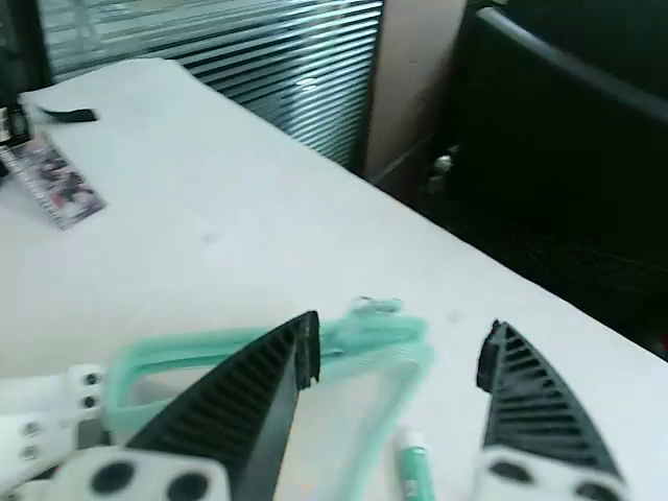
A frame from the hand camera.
Prompt: How far off is the surface at (486, 276) from whoever took this picture?
Response: Around 48.1 cm.

Prompt: distance the printed card at (57, 183) and the surface at (529, 120)
Response: It's about 53.5 cm.

Prompt: How much more remote from the camera is the printed card at (57, 183) than the surface at (224, 427)?
Response: Depth difference is 36.8 cm.

Prompt: Guess how far the surface at (597, 215) is from the lens.
Response: Close to 61.6 cm.

Prompt: Depth estimate for the surface at (211, 167), please.
Response: The camera is 53.2 cm from the surface at (211, 167).

Prompt: Find the distance between the surface at (223, 38) and the camera.
Response: It's about 85.2 cm away.

Prompt: The surface at (529, 120) — depth?
Response: Close to 59.1 cm.

